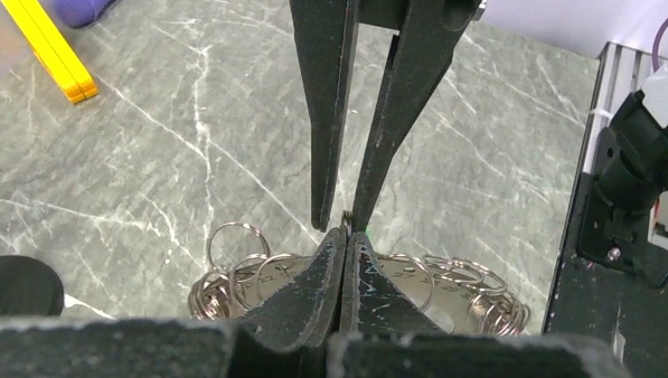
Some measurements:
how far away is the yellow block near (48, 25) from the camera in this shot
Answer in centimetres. around 58.3 cm
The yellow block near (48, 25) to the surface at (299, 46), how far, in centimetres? around 57.9 cm
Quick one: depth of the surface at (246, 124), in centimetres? around 59.5 cm
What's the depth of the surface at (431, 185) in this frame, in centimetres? around 54.7 cm
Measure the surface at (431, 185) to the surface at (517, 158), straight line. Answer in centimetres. around 11.9 cm
